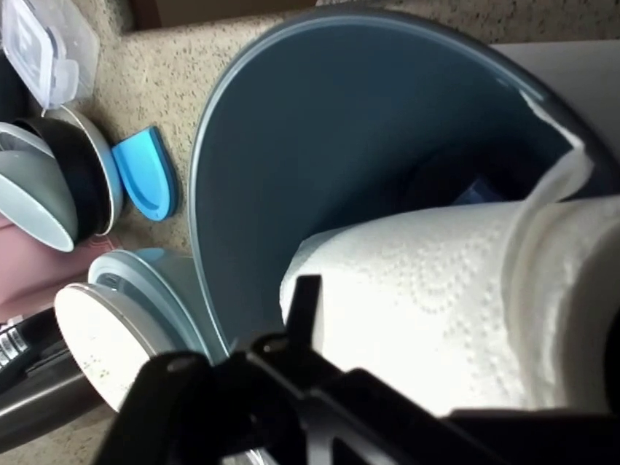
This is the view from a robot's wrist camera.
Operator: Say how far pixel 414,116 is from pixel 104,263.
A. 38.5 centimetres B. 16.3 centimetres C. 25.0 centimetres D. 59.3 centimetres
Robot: A
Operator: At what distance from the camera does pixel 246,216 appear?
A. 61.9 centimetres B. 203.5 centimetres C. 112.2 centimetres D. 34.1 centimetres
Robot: D
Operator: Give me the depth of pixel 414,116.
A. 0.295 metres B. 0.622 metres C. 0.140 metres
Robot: A
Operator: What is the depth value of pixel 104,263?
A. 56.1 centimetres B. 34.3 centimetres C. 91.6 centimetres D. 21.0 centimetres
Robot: A
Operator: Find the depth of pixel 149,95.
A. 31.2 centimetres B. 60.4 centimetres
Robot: B
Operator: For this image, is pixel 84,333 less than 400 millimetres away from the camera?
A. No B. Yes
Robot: A
